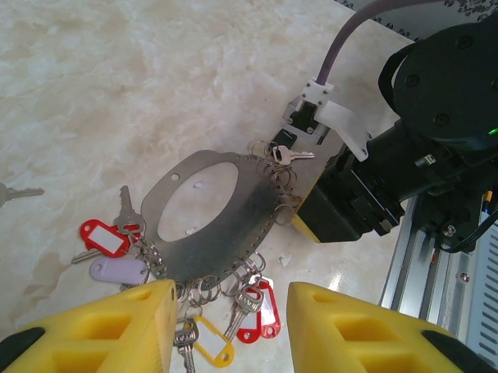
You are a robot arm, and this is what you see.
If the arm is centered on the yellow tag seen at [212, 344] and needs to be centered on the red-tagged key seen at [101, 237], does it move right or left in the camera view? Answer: Left.
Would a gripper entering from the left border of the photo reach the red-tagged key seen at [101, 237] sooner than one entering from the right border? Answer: Yes.
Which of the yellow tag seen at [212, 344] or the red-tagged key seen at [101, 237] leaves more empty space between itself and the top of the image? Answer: The yellow tag.
